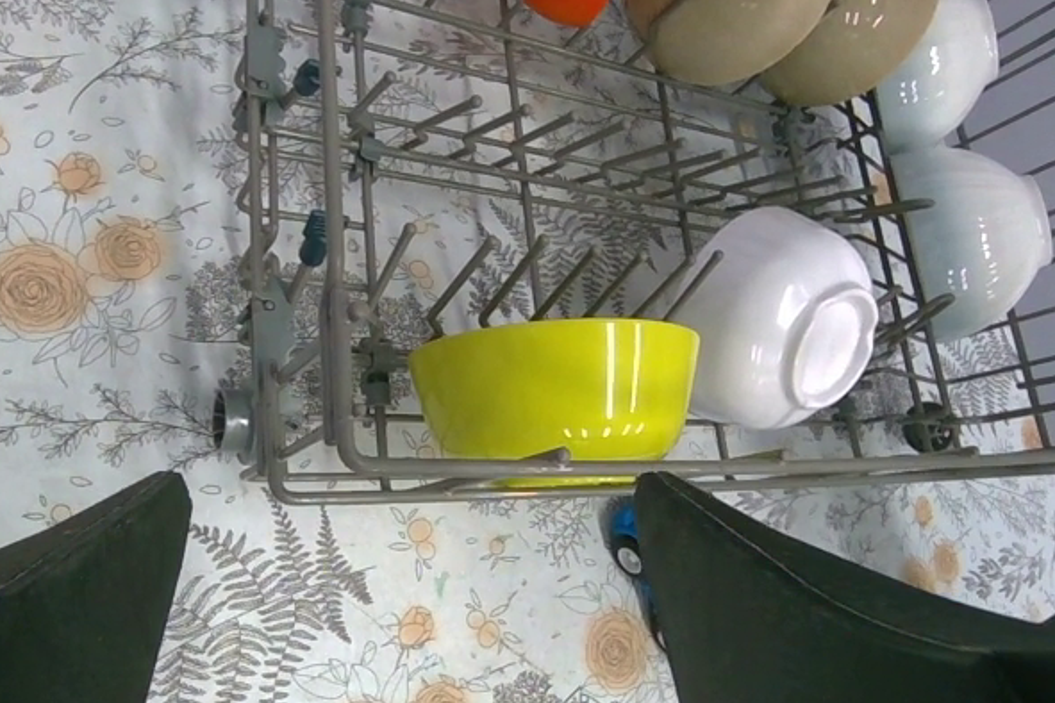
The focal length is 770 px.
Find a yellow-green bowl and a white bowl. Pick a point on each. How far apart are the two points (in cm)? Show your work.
Yellow-green bowl: pixel (536, 388), depth ≈ 25.6 cm
White bowl: pixel (982, 239), depth ≈ 42.0 cm
Gap across the image ≈ 28.3 cm
Depth gap = 42.0 - 25.6 = 16.4 cm
Total distance = √(gap across the image² + depth gap²) = √(28.3² + 16.4²) = 32.7 cm
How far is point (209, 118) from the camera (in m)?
0.365
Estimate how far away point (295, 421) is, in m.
0.349
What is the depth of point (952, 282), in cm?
42.7
